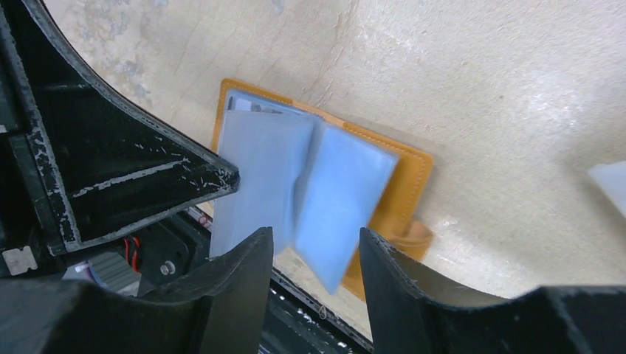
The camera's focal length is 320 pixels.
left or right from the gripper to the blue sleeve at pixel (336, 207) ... Right.
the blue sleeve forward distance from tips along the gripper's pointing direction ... 0.041 metres.
